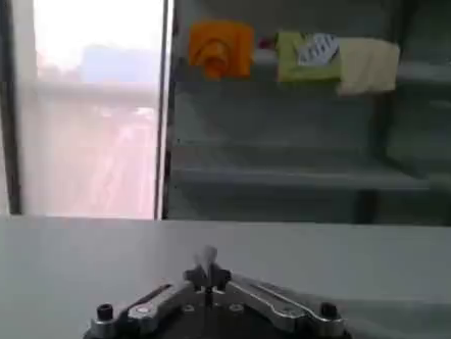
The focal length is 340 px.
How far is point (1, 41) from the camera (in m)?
1.442
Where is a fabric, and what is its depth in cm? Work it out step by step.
Position in the image: (221, 39)
Endpoints: (189, 50), (252, 50)
Size in the image = 252 - 189 = 63 px
Actual size: about 18.1 cm
Depth = focal length * actual size / size in the image = 340 * 18.1 / 63 = 97.7 cm
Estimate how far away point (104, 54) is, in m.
1.465
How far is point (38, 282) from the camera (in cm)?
35.3
